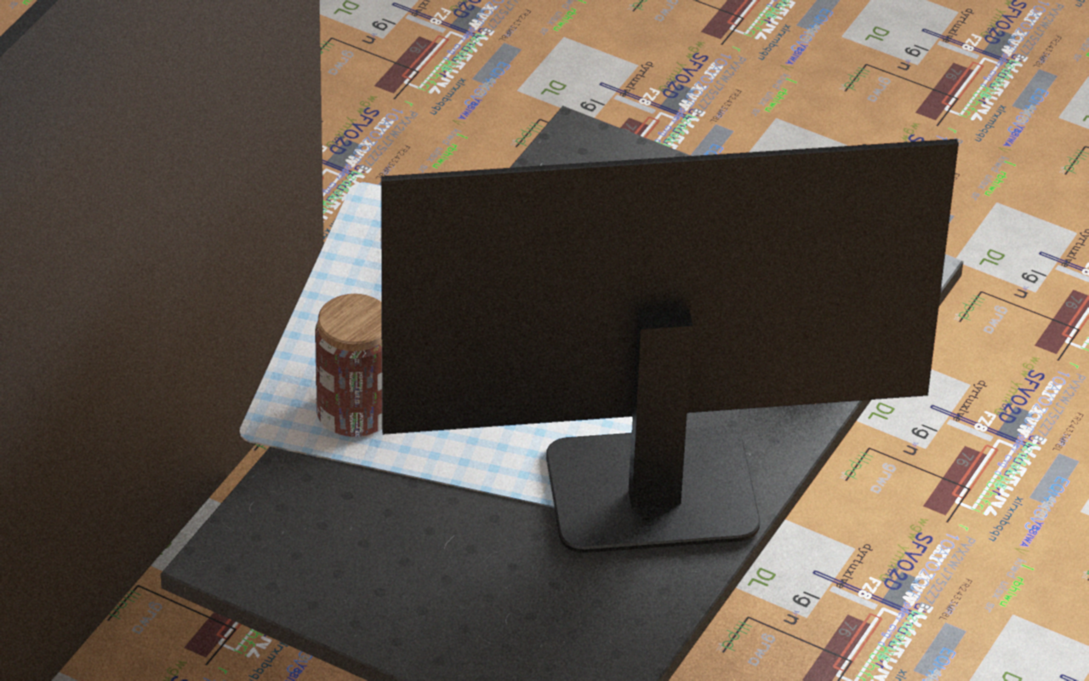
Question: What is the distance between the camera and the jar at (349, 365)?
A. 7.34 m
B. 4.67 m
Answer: B. 4.67 m

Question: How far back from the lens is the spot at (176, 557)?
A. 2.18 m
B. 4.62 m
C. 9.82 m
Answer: B. 4.62 m

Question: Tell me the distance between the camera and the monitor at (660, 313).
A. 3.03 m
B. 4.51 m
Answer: B. 4.51 m

